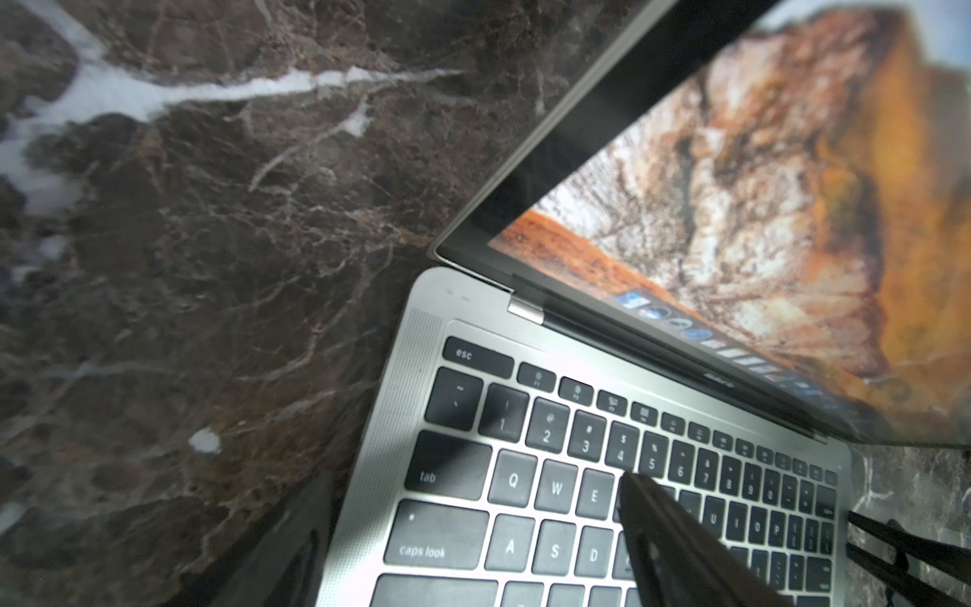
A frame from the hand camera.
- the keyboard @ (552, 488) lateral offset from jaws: right by 0.026 m
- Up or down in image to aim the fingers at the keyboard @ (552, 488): down
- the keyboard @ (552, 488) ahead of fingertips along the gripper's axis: 0.015 m
